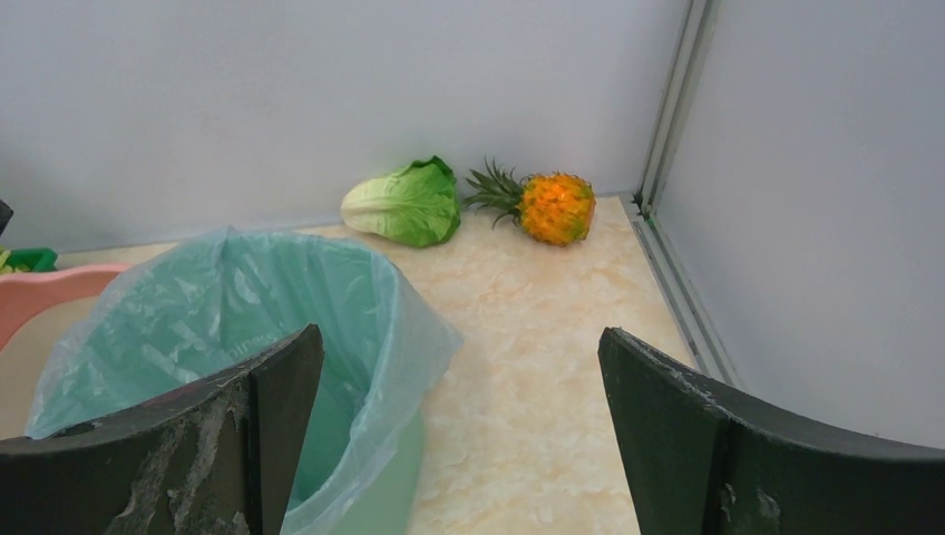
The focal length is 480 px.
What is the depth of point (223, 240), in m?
0.385
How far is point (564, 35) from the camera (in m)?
0.614
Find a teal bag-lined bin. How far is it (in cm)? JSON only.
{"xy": [202, 305], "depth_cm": 38.4}
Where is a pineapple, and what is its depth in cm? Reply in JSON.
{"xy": [546, 201], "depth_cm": 65.9}
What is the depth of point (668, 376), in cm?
10.1
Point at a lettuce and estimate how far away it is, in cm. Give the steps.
Pixel: (401, 205)
Opposite edges: (345, 221), (457, 195)
Apparent size = √((457 - 345)² + (221 - 195)²) = 115 px
Physical size ≈ 17.3 cm
Distance = focal length · physical size / apparent size = 480 · 17.3 / 115 = 72.2 cm
